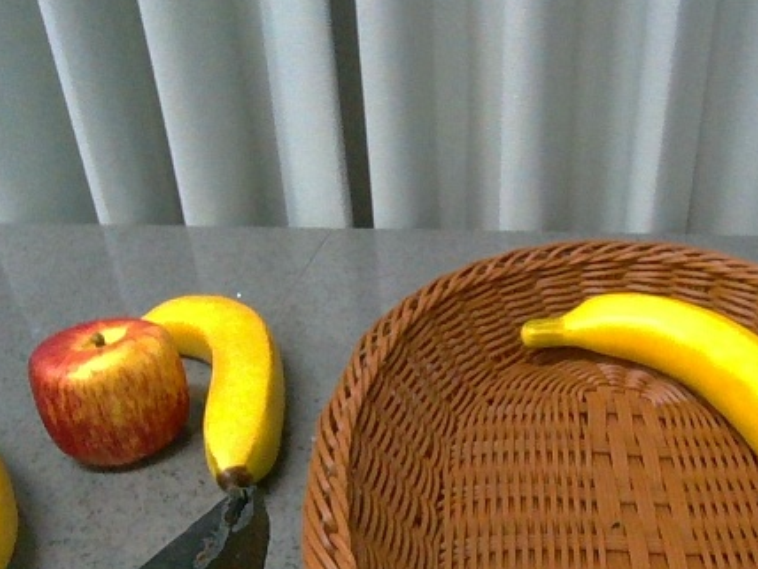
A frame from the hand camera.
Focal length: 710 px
Prompt: left or right to line up w/ the banana basket located at (351, 495)? Use a full sentence.
Response: The side of the gripper that the banana basket located at (351, 495) is on is the left.

Prompt: How far is the banana basket located at (351, 495) from me, looking through this camera? Answer in cm. Use a full sentence.
Response: From where the picture was taken, the banana basket located at (351, 495) is about 25.1 centimeters away.

